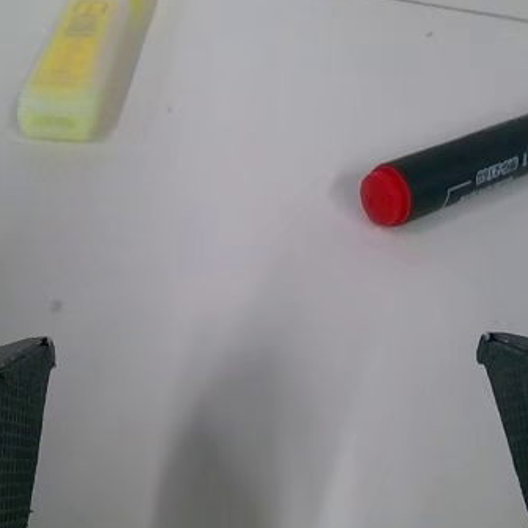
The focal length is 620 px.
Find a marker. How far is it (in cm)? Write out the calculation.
Pixel: (514, 148)
Edges: (505, 121), (524, 174)
Apparent span = √((524 - 505)² + (174 - 121)²) = 56 px
Real span ≈ 1.8 cm
Depth = focal length × real span / apparent span = 620 × 1.8 / 56 = 19.9 cm
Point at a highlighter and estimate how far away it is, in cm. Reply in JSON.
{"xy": [85, 43], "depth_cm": 21.6}
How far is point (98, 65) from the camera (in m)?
0.211
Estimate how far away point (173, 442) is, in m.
0.139
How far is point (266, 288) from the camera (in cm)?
16.9
